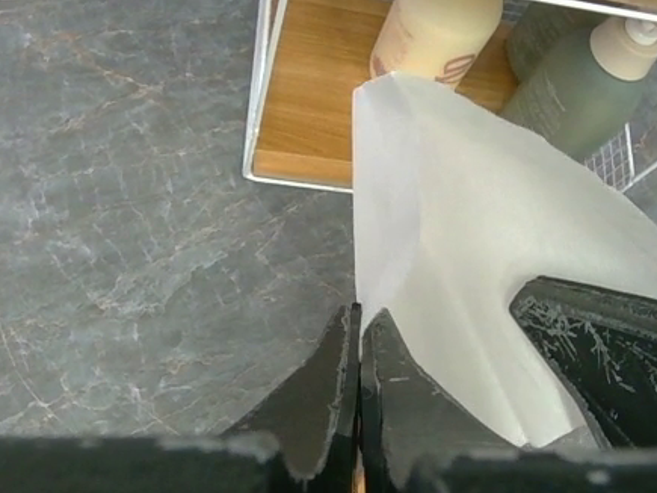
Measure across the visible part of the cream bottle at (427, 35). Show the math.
Actual size ~ 7.9 cm
Endpoints: (383, 27), (485, 46)
Apparent size = sqrt((485 - 383)**2 + (46 - 27)**2) = 104 px
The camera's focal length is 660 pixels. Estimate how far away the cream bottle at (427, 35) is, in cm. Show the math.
Depth = focal length * actual size / apparent size = 660 * 7.9 / 104 = 50.1 cm
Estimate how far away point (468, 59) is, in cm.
49.7
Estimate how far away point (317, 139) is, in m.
0.53
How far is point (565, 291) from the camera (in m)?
0.15
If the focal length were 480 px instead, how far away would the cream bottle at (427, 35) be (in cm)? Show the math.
Depth = focal length * actual size / apparent size = 480 * 7.9 / 104 = 36.5 cm
